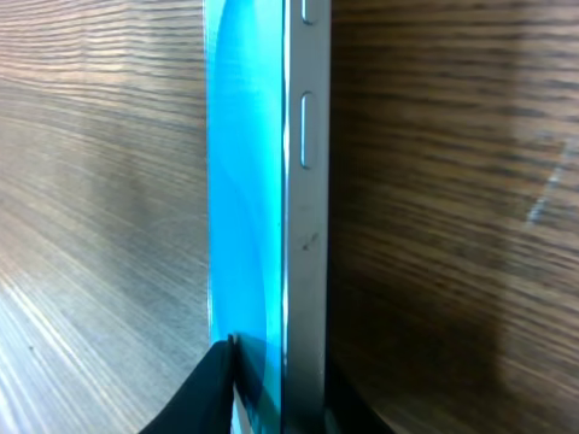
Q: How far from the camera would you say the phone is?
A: It's 68 millimetres away.
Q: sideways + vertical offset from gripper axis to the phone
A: 0 millimetres left and 71 millimetres up, then it's aligned.
